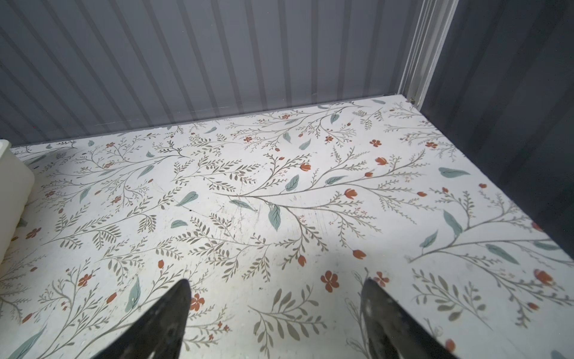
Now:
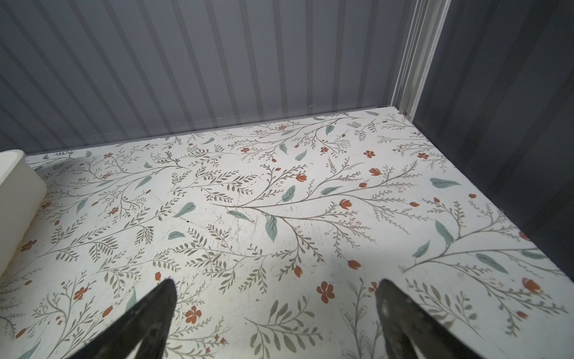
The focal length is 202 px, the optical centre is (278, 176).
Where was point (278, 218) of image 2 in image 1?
[281, 207]
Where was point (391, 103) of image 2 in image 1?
[398, 91]
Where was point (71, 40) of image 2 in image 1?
[70, 26]
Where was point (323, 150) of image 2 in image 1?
[327, 139]
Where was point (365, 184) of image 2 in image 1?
[371, 173]
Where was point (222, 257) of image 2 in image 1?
[225, 246]
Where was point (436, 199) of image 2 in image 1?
[444, 189]
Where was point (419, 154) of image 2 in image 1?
[427, 143]
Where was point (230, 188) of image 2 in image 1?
[233, 178]
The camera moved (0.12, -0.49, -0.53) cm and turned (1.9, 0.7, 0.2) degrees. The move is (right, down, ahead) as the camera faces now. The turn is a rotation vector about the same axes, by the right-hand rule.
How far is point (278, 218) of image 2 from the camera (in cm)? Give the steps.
Same point in image 1: (281, 207)
Lens distortion: small
With the camera's turn undone = (281, 207) rotated by (-1.9, -0.7, -0.2) degrees = (279, 214)
Parallax in y = 214 - 218 = -4 px, too small to triangulate
Depth: about 25.4 cm
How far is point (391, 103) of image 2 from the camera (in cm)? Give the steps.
Same point in image 1: (398, 91)
Lens distortion: small
With the camera's turn undone = (398, 91) rotated by (-1.9, -0.7, -0.2) degrees = (393, 99)
Parallax in y = 99 - 103 = -4 px, too small to triangulate
Depth: about 44.2 cm
